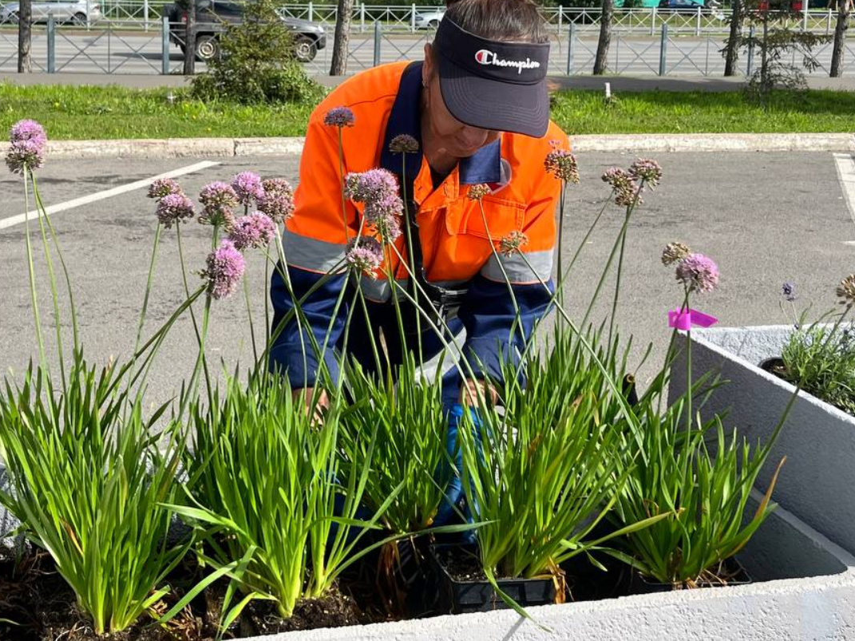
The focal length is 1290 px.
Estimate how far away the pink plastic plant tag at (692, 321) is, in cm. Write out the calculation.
Edge pixels: (667, 319), (717, 319)
True size: about 14.1 cm
Apparent size = 717 - 667 = 50 px
Distance = focal length * true size / apparent size = 1290 * 14.1 / 50 = 363.8 cm
